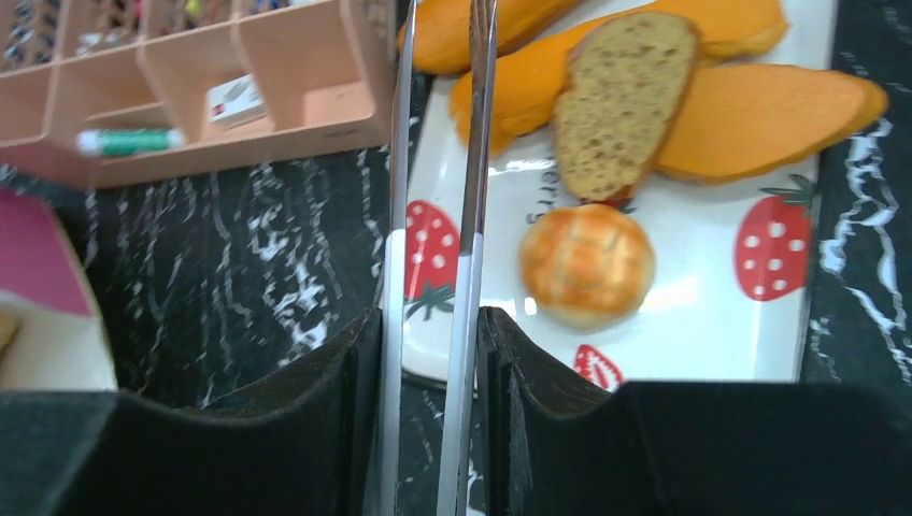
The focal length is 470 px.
If the gripper was sweeping leftward in the camera view to line up with the round bun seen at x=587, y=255 and stopped now, which describes its error, overshot or stopped short?
A: stopped short B: overshot
B

Would a small leftward step of the gripper, as seen by the wrist camera, shrink its side-to-side gap to the round bun?
A: no B: yes
A

